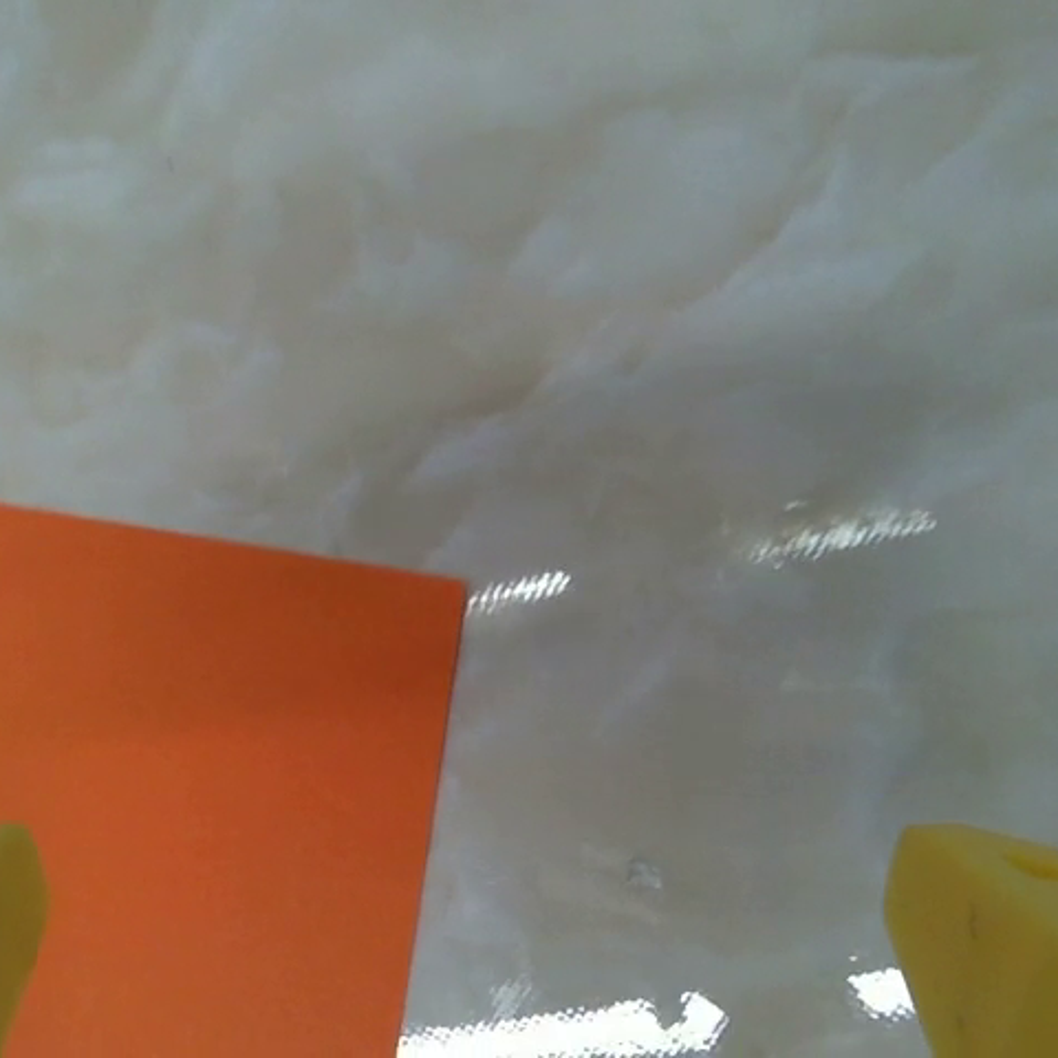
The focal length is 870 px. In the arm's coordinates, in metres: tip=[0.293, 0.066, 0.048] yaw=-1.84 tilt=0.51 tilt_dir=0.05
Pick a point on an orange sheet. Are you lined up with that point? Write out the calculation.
Orange sheet: pixel (208, 721)
Going straight down, the gripper lands at: (509, 776)
Offset right in the picture ≈ -0.050 m
Offset up in the picture ≈ 0.007 m
Picture right, in the arm's axes = (cos(yaw), sin(yaw)) = (cos(-1.84), sin(-1.84)) = (-0.266, -0.964)
Picture up, in the arm's axes = (-sin(yaw), cos(yaw)) = (0.964, -0.266)
Move = offset right * picture right + offset up * picture up = -0.050 * (-0.266, -0.964) + 0.007 * (0.964, -0.266) = (0.020, 0.046) m
Target = tip + move = (0.293, 0.066) + (0.020, 0.046) = (0.313, 0.112) m
Distance to move = sqrt(0.020^2 + 0.046^2) = 0.050 m
Lined up (within 0.02 m)? 0.050 >= 0.02, so no
